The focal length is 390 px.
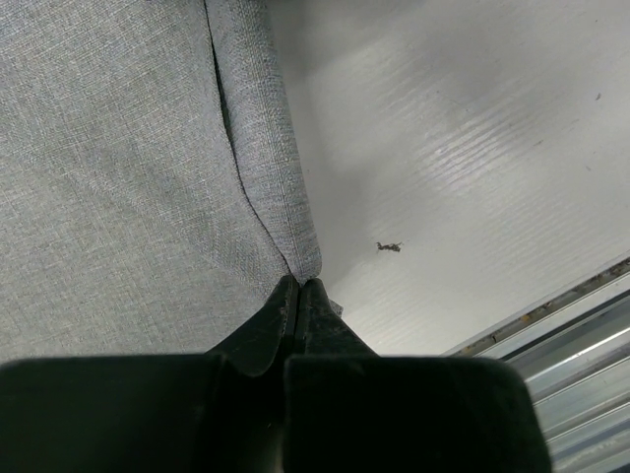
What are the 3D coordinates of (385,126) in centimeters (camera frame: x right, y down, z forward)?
(3.1, -5.3, 17.7)

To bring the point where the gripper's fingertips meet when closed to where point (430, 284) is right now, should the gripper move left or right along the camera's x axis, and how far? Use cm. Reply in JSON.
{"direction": "right", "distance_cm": 6.5}

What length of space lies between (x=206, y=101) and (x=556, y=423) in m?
0.261

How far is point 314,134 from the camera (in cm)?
17.7

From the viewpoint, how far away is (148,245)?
0.611 ft

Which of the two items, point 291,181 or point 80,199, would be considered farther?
point 80,199

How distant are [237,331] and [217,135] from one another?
0.106 m

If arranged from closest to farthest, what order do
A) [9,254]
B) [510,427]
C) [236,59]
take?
1. [510,427]
2. [236,59]
3. [9,254]

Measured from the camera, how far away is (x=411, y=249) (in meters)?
0.196

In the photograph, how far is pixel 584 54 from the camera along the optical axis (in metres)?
0.165

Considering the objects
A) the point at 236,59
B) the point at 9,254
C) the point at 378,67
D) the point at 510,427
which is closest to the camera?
the point at 510,427

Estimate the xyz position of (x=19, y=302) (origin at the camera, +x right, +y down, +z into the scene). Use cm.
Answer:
(-15.5, 3.1, 19.8)

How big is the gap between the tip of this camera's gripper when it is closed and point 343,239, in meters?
0.051

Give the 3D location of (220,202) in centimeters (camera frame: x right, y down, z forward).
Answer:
(-4.5, -1.8, 17.6)

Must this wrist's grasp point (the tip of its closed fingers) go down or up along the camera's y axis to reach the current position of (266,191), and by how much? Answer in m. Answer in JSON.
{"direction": "up", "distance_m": 0.036}

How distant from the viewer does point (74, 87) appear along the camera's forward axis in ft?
0.541

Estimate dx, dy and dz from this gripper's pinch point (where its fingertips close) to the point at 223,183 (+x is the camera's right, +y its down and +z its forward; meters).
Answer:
(-0.036, -0.042, 0.024)

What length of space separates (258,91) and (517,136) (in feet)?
0.391

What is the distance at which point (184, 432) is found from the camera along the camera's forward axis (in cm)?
3.1

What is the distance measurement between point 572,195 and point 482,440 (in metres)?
0.195

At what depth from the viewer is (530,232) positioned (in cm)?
19.1

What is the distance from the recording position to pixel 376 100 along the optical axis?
0.173 meters

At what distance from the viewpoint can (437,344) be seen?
213mm

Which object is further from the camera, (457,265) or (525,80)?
(457,265)

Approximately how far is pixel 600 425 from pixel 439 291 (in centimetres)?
13.4

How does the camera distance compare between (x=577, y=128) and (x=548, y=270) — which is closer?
(x=577, y=128)

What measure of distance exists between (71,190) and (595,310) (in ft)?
0.891
